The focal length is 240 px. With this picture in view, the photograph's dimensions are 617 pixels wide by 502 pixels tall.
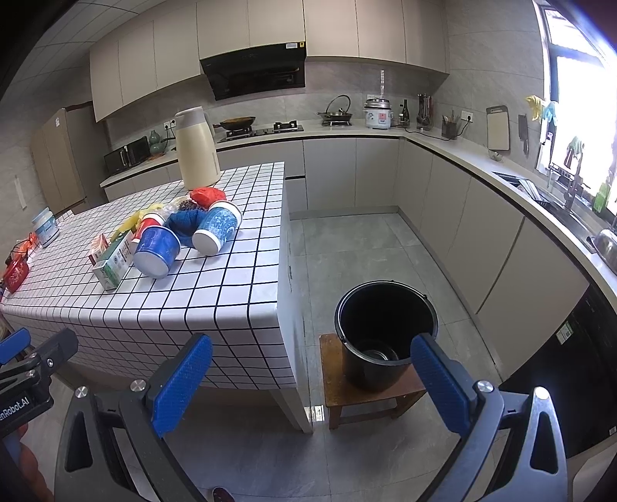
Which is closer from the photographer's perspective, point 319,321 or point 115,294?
point 115,294

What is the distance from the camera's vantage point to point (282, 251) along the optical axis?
0.44 meters

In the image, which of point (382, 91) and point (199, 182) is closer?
point (199, 182)

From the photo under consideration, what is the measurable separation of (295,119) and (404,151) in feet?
3.62

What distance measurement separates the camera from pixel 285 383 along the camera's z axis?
0.42 meters

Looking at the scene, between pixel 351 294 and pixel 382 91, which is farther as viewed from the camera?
pixel 382 91

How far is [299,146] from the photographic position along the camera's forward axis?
1.72m

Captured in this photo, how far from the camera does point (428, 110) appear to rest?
1806mm

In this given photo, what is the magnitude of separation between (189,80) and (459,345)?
3094mm

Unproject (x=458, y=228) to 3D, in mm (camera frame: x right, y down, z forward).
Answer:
(910, -228, 1239)

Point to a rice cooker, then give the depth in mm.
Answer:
(378, 112), 1615 mm

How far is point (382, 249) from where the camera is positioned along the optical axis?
1789mm

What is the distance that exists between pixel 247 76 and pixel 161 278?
2157 millimetres

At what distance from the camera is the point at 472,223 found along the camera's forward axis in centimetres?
109.4

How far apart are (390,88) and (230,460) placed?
3096 millimetres

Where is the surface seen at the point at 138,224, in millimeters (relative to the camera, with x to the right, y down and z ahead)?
(-432, -105, 472)

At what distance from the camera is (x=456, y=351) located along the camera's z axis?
1.07 meters

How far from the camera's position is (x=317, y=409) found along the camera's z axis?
931 millimetres
